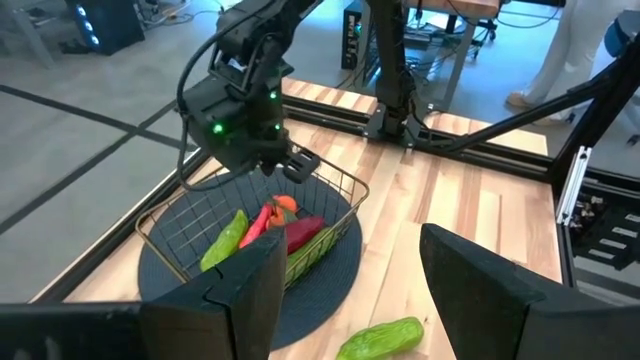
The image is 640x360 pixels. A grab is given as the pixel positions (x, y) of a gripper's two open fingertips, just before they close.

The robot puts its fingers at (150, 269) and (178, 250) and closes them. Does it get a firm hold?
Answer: Yes

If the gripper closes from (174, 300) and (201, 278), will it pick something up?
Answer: No

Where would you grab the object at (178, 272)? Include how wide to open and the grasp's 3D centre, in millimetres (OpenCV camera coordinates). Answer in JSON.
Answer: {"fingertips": [[156, 266], [173, 254]], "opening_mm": 30, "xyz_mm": [-261, 126, 531]}

